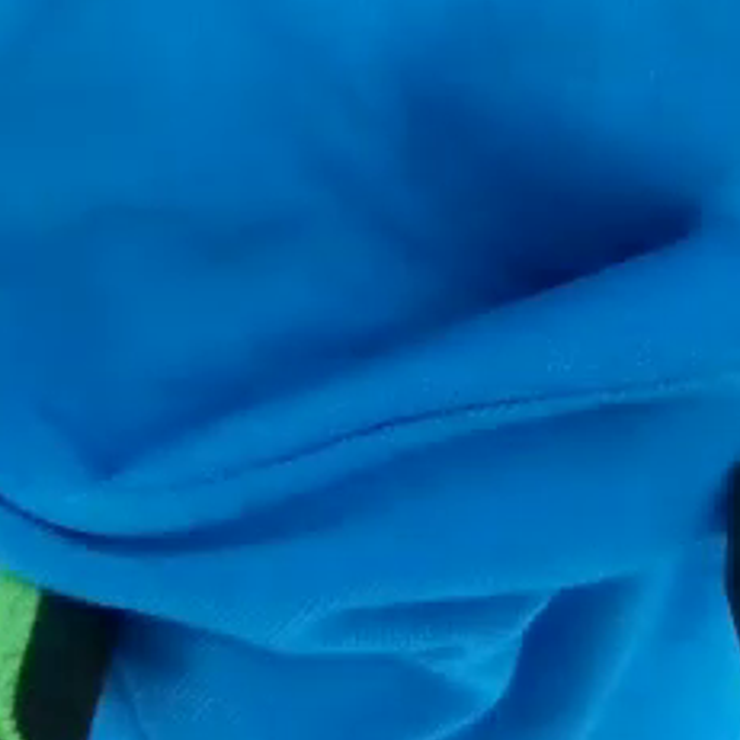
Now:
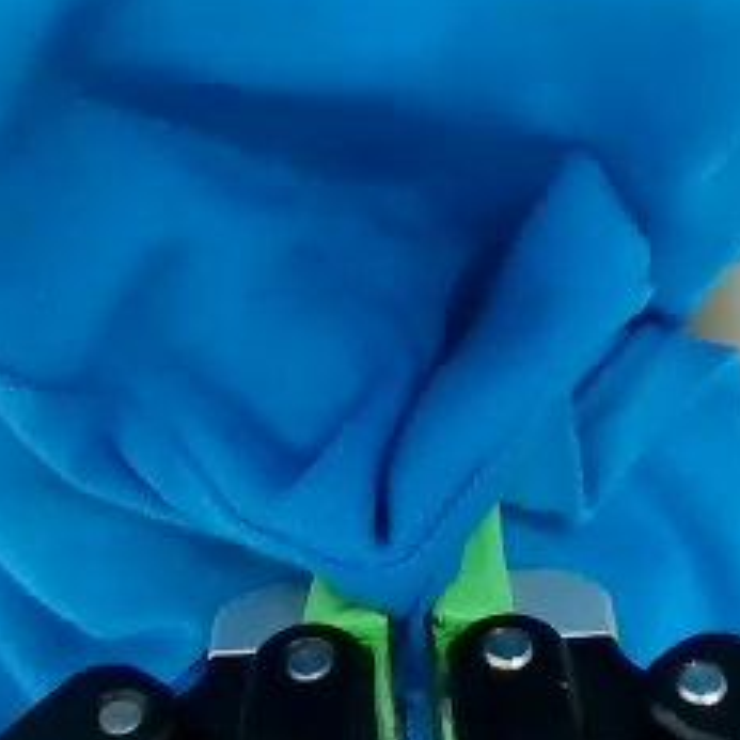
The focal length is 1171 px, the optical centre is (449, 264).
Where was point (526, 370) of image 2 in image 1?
[665, 329]
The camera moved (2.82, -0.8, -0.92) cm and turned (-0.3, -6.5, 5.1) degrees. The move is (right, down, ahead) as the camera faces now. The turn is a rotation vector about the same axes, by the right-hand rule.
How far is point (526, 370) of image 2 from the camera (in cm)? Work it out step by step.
Same point in image 1: (665, 329)
Lens distortion: small
Without the rotation = (665, 329) rotated by (0.3, 6.5, -5.1) degrees = (811, 299)
Disparity in x = 811 - 526 = 285 px
Pixels from centre = 811 - 449 = 362 px
Depth = (focal length * move right - pixels from centre * move ahead) / disparity = (1171 * 2.82 - 362 * (-0.92)) / 285 = (3302.22 - (-333.04)) / 285 = 3635.26 / 285 = 12.8 cm
